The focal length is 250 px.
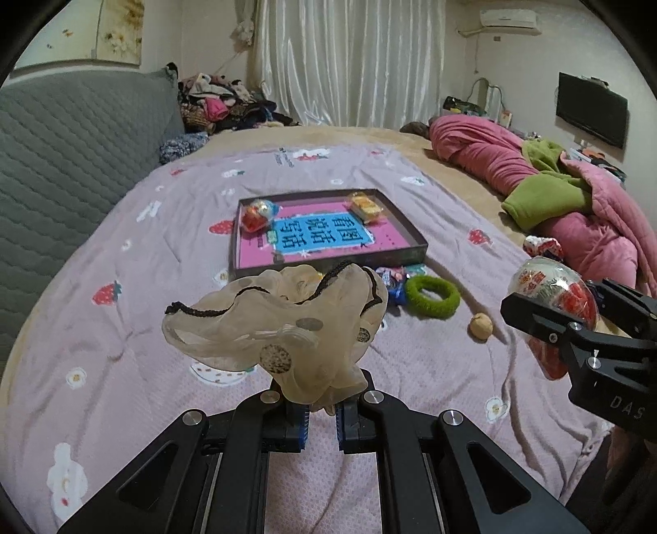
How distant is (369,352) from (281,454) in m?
0.140

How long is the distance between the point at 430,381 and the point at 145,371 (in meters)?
0.310

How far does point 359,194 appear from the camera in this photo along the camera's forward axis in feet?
1.665

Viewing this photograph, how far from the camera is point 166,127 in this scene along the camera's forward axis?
1011 mm

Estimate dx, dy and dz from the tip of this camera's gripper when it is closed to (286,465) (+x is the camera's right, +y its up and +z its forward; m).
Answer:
(-0.032, -0.117, 0.038)

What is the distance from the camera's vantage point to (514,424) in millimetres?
179

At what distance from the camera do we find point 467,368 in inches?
9.36

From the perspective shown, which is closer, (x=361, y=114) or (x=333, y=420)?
(x=333, y=420)

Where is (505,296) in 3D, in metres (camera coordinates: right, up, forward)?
(0.279, -0.022, 0.320)

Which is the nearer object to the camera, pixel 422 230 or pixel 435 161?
pixel 422 230

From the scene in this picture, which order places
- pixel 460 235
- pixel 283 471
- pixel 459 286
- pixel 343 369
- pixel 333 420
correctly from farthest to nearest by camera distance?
pixel 460 235 > pixel 459 286 > pixel 333 420 > pixel 283 471 > pixel 343 369

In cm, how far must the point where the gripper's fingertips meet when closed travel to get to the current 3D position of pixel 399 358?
15.5

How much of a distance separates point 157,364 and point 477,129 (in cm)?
117.8

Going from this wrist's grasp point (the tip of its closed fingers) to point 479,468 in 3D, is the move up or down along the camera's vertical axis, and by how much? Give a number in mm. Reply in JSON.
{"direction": "down", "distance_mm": 18}

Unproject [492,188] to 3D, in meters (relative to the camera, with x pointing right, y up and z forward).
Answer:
(0.619, 0.342, 0.739)

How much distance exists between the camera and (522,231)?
51.9 centimetres

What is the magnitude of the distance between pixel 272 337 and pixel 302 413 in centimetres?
2.8

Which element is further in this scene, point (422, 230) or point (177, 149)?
point (177, 149)

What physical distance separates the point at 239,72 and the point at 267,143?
1.725 metres

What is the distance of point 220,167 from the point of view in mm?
706

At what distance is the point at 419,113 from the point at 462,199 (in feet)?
8.824

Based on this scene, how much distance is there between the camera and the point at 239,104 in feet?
4.844

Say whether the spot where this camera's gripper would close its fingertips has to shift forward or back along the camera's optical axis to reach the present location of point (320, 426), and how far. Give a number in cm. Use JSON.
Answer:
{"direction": "forward", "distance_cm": 6.7}

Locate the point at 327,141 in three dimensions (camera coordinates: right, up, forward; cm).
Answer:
(1.3, 64.3, 104.3)

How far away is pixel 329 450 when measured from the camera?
180 mm

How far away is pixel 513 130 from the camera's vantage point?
5.789 ft

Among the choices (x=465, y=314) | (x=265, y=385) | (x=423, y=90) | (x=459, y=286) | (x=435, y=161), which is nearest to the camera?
(x=265, y=385)
